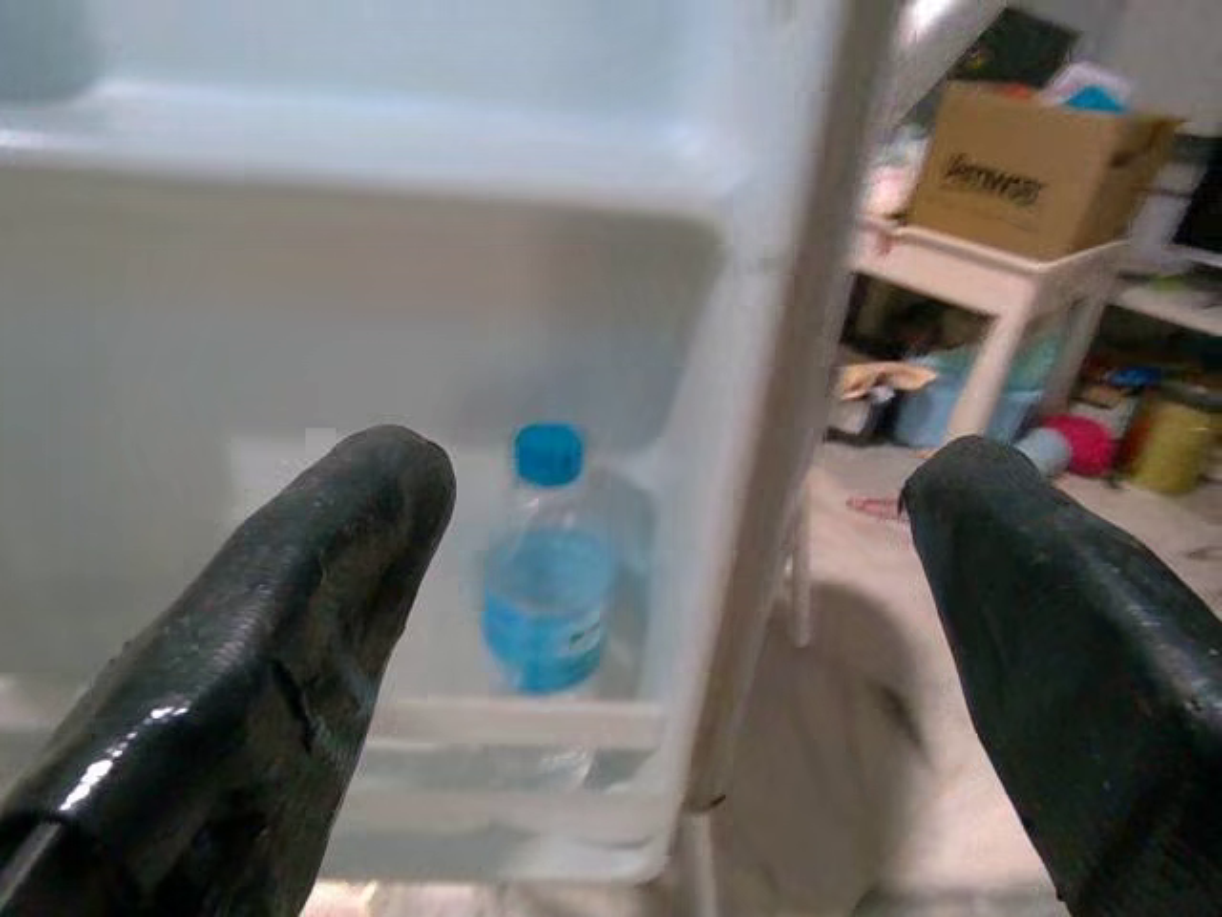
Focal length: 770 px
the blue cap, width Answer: approx. 27 millimetres
